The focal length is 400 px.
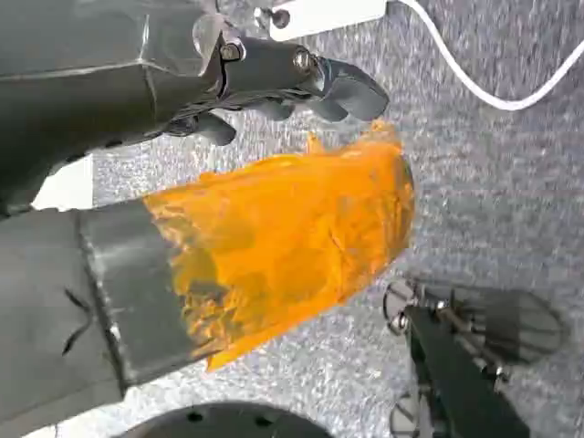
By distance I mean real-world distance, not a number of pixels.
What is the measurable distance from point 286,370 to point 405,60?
2.055ft

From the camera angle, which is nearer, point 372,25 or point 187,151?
point 372,25

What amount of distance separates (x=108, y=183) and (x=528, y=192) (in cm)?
111.6

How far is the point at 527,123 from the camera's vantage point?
0.53 meters

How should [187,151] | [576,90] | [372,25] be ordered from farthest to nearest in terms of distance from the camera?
[187,151], [372,25], [576,90]

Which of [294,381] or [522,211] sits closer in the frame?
[522,211]

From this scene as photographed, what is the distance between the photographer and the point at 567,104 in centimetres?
49.7

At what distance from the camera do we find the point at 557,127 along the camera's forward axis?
19.87 inches

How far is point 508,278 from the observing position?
1.799ft

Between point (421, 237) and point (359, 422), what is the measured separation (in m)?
0.37

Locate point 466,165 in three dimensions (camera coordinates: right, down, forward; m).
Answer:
(0.251, -0.077, 0.575)

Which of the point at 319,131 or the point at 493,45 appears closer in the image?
the point at 493,45

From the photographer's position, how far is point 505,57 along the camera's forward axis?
1.759 feet

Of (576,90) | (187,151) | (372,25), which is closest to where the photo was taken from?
(576,90)

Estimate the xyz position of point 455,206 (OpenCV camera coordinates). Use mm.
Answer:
(240, -18, 588)

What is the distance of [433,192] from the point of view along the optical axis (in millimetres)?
607

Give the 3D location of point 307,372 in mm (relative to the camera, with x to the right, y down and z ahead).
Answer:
(30, 308, 792)

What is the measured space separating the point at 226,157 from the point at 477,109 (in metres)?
0.52

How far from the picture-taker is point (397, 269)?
0.65 meters

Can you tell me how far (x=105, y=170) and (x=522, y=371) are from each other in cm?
117.5

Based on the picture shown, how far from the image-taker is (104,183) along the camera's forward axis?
122.3 cm

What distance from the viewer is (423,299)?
60.6 centimetres

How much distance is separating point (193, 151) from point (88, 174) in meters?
0.51
